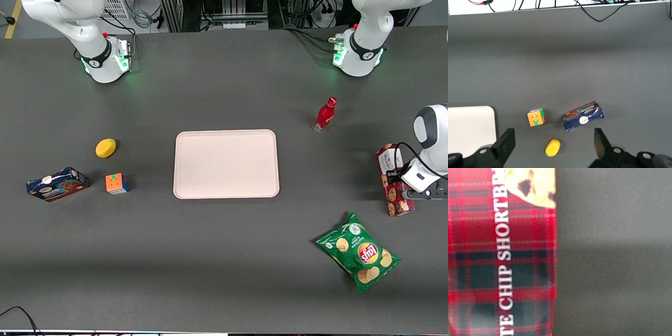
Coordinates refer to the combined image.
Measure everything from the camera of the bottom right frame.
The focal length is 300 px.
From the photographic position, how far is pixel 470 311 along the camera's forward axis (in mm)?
89

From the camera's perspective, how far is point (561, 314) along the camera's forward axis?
0.194 metres

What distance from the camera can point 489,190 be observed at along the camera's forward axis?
0.272ft

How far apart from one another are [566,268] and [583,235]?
0.075ft

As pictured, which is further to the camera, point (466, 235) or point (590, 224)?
point (590, 224)

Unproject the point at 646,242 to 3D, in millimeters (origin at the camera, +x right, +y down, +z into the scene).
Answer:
(53, -6, 191)

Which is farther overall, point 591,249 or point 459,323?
point 591,249

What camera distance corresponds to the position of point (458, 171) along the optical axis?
0.266ft

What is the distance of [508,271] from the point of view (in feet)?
0.289

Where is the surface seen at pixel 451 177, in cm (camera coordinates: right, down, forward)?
(-3.0, -2.1, 8.1)

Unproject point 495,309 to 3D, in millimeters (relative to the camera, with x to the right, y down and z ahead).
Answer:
(-19, 17, 90)

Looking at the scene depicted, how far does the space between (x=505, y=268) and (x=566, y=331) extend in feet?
0.394

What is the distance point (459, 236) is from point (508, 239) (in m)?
0.014

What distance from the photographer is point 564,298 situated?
0.631 feet

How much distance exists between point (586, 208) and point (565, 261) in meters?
0.034

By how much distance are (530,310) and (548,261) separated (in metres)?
0.016

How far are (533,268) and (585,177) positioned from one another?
10.7cm

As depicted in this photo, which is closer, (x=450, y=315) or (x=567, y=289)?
(x=450, y=315)

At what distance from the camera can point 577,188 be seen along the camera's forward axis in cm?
18.2

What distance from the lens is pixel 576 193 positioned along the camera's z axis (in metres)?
0.182

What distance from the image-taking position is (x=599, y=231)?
187 millimetres
